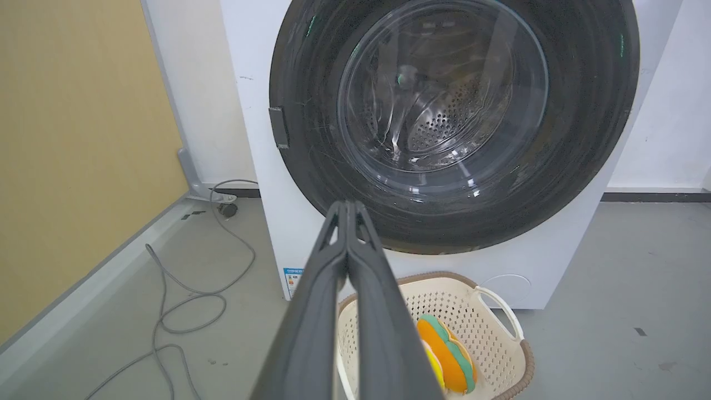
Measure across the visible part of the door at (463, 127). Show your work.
Real span ~ 49.3 cm
Edge pixels: (273, 127), (623, 127)
Span in the image = 623 - 273 = 350 px
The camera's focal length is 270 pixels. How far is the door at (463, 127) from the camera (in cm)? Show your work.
Distance = focal length * real span / span in the image = 270 * 49.3 / 350 = 38.0 cm
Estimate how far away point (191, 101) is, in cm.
97.7
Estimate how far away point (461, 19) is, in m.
0.365
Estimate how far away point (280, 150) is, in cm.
43.4
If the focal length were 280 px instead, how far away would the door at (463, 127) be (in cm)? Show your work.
Distance = focal length * real span / span in the image = 280 * 49.3 / 350 = 39.4 cm
